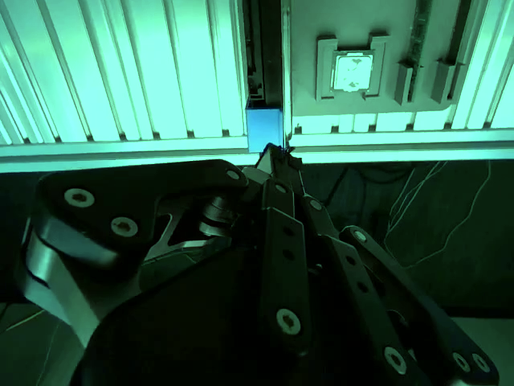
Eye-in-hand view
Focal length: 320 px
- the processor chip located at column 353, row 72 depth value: 29 centimeters.
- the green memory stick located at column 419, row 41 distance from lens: 27 centimeters.
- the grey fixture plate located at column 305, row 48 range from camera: 29 centimeters.
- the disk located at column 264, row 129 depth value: 18 centimeters.
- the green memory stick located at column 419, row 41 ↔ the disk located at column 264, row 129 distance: 19 centimeters.
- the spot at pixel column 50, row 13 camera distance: 29 centimeters.
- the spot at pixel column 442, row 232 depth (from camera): 142 centimeters.
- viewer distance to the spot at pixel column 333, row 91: 31 centimeters.
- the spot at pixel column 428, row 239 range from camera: 144 centimeters.
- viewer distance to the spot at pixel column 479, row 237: 143 centimeters.
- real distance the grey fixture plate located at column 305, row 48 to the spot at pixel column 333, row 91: 5 centimeters.
